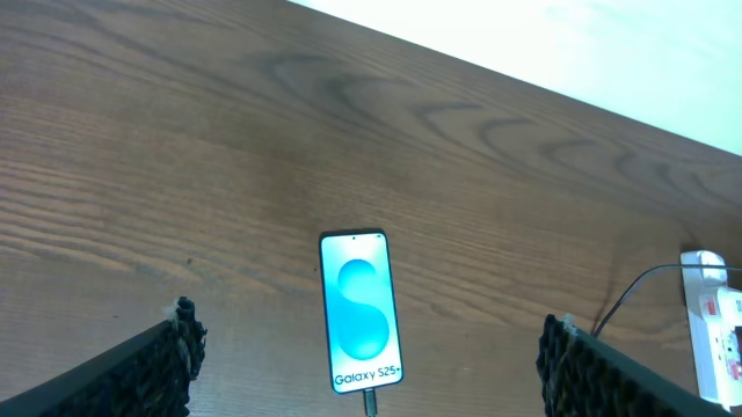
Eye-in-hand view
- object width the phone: 2.9 in
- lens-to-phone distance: 15.1 in
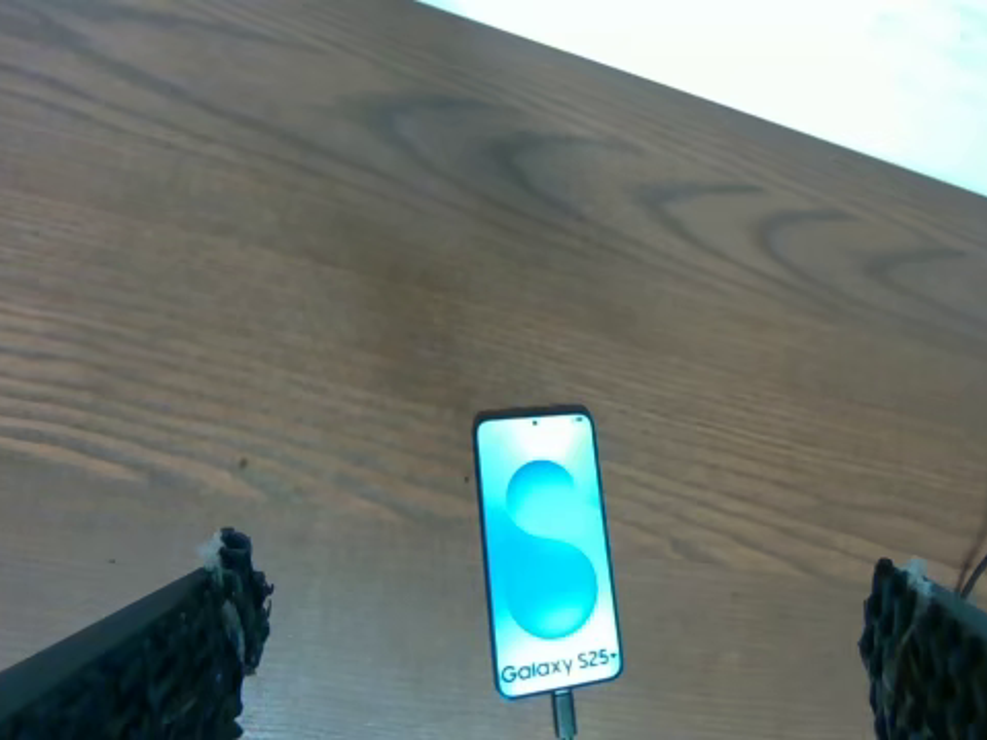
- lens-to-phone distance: 15.1 in
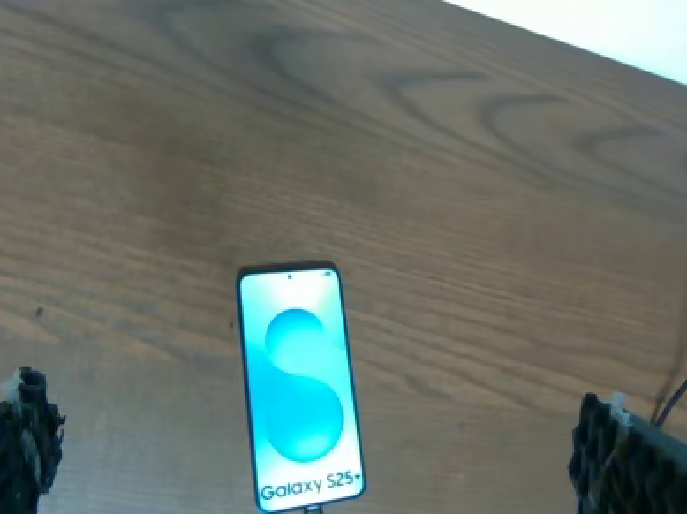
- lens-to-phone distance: 15.1 in
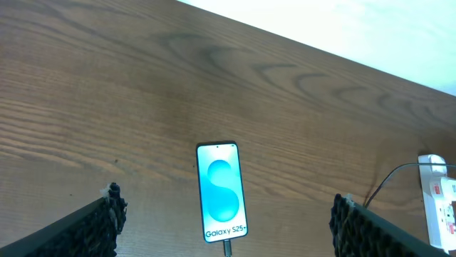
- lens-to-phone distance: 15.1 in
